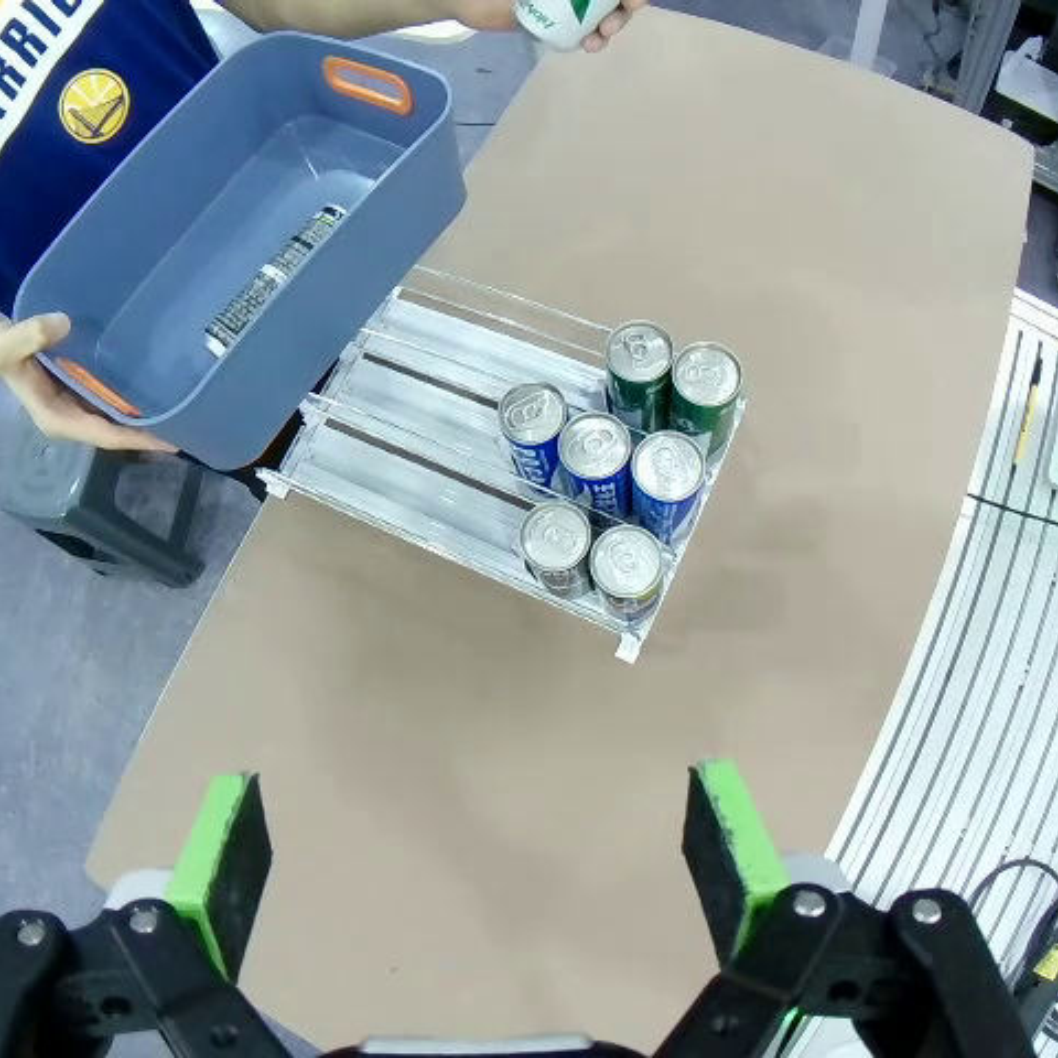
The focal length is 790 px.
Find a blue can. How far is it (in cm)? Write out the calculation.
Pixel: (594, 446)
Edge pixels: (563, 465), (629, 465)
Span in pixels = 629 − 563 = 66 px
True span ≈ 4.6 cm
Distance = focal length × true span ÷ span in pixels = 790 × 4.6 ÷ 66 = 55.1 cm
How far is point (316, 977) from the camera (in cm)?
62.5
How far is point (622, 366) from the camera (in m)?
0.563
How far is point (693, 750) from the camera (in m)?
0.619
